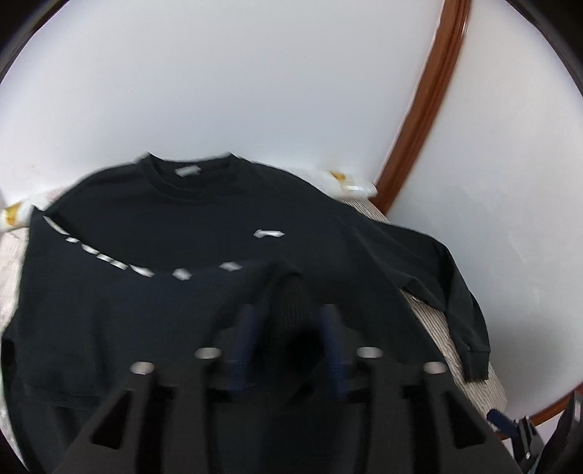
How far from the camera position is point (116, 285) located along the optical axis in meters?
0.190

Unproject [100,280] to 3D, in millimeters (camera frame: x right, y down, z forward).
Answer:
(-206, 30, 181)

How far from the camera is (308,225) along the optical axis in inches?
13.55

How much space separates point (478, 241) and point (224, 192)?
62.2cm

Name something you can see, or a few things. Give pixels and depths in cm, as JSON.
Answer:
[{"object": "sweatshirt", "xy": [182, 226], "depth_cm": 27.8}]

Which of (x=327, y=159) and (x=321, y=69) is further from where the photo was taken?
(x=327, y=159)

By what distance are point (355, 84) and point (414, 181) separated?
351mm

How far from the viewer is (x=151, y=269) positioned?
21.9 centimetres

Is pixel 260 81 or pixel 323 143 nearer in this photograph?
pixel 260 81

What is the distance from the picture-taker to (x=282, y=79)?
34.3 cm

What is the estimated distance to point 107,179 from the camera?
26.5 centimetres

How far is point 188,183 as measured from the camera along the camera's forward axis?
327 millimetres

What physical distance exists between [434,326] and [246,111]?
0.512m

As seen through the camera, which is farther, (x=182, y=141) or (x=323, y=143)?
(x=323, y=143)

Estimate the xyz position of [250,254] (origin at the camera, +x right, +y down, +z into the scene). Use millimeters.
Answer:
(-47, 1, 278)

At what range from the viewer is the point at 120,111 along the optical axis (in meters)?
0.248

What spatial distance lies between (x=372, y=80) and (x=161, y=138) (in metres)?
0.490

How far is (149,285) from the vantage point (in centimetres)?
20.1
